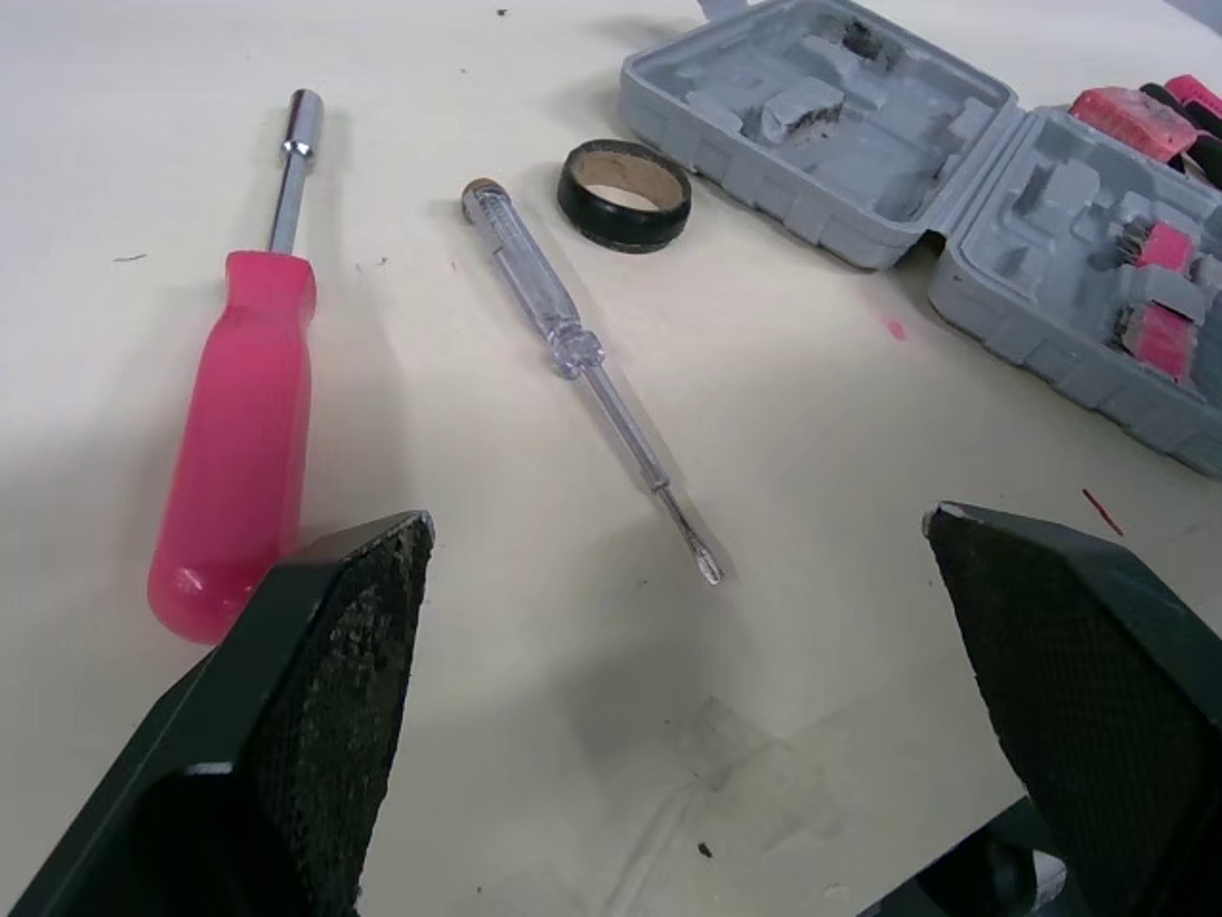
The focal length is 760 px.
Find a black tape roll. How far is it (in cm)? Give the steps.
Pixel: (600, 163)
Edges: (563, 166), (684, 227)
Apparent size = sqrt((684 - 563)**2 + (227 - 166)**2) = 136 px
Real size ~ 3.7 cm
Depth = focal length * real size / apparent size = 760 * 3.7 / 136 = 20.7 cm
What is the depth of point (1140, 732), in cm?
6.2
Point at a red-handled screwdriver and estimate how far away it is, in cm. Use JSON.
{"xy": [235, 491], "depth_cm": 11.6}
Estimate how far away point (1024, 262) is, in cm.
24.3
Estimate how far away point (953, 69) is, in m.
0.312
